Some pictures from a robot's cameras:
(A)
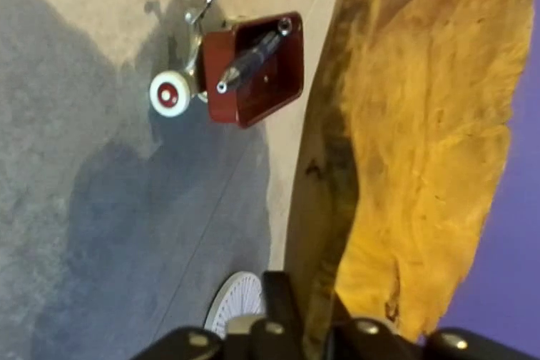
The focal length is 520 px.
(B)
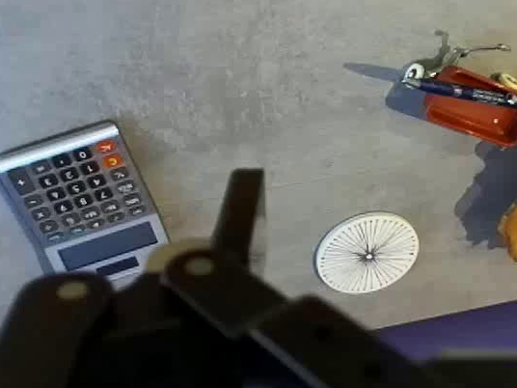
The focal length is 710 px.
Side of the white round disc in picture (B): right.
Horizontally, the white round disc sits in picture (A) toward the left.
